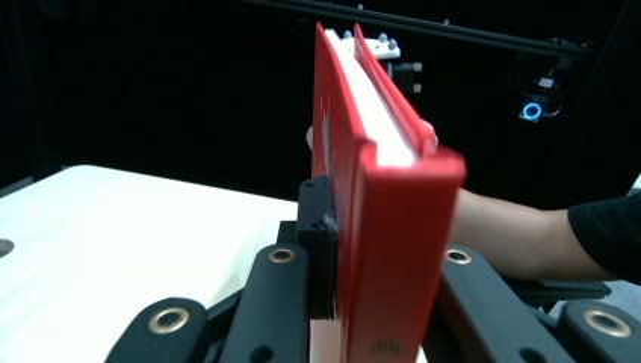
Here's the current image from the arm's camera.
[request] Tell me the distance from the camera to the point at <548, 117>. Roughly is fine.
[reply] About 1.3 m
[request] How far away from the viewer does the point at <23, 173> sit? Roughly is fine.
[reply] About 1.4 m
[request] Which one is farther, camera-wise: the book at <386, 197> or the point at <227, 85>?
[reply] The point at <227, 85>
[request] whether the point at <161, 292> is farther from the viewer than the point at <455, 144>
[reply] No
